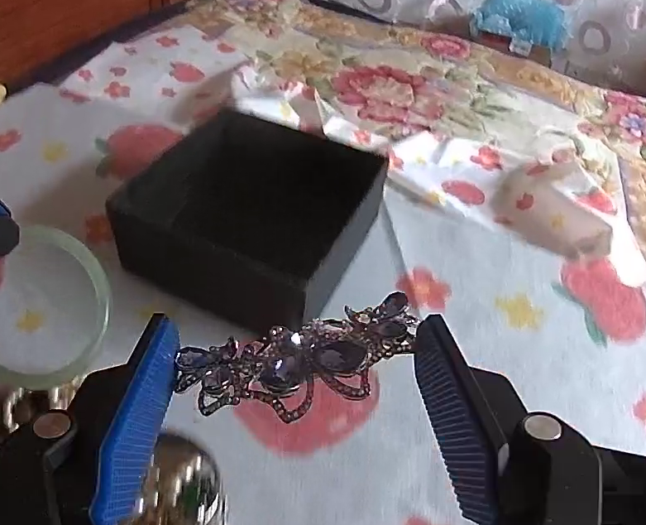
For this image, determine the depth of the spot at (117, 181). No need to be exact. Somewhere near 0.37m.
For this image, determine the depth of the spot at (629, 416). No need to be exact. Somewhere near 0.26m.
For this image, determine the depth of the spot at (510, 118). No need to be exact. Somewhere near 1.07m.
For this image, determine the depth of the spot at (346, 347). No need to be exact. Somewhere near 0.12m.
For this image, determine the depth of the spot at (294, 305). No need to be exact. Somewhere near 0.25m.
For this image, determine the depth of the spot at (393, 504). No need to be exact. Somewhere near 0.22m.
